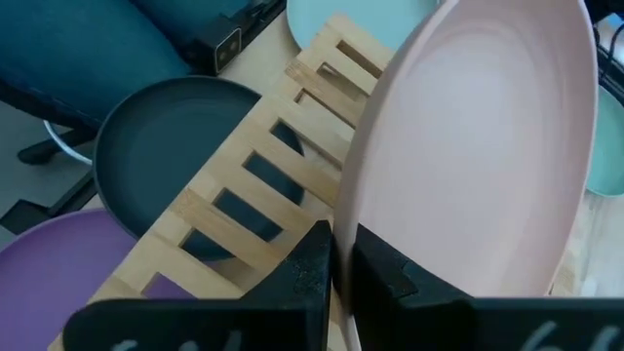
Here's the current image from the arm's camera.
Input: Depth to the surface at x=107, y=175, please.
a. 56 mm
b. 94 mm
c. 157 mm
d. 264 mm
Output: d
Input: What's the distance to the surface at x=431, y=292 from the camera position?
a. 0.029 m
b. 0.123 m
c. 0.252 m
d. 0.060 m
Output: d
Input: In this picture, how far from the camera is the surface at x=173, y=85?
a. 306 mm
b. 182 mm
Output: a
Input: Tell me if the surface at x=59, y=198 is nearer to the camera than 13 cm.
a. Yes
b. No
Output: b
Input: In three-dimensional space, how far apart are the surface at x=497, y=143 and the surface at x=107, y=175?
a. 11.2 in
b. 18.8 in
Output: a
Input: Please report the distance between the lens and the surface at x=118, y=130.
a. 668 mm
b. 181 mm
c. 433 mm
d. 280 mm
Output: d
